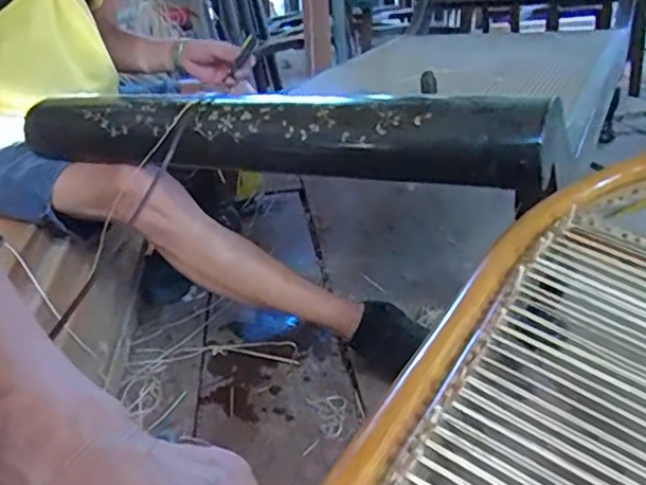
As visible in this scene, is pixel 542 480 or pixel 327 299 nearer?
pixel 542 480

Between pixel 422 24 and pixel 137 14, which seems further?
pixel 422 24

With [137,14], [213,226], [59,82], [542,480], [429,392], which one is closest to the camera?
[542,480]

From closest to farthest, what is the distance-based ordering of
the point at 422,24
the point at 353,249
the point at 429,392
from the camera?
the point at 429,392
the point at 353,249
the point at 422,24

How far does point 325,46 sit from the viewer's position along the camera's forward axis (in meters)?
2.810

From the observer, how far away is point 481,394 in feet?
1.347

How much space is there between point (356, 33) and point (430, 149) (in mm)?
2313

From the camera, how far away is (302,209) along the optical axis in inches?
71.90

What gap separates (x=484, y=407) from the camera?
0.402 metres

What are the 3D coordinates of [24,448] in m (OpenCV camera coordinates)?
(-0.115, 0.079, 0.236)

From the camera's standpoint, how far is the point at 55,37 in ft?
3.480

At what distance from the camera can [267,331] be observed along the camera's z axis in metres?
1.239

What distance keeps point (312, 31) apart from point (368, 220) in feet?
4.400

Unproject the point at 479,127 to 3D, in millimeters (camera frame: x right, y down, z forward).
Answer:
(164, -121, 644)

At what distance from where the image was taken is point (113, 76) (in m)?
1.191

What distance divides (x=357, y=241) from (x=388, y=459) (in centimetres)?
130.6

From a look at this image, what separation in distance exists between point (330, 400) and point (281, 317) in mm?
289

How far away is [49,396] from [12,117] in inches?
38.11

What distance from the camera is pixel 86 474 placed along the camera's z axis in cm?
23.6

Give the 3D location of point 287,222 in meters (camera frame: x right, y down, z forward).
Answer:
(-0.099, -0.055, 1.717)

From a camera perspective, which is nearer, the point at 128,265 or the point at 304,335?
the point at 304,335

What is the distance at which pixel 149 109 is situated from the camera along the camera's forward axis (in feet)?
2.828

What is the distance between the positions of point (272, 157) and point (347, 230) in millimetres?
956
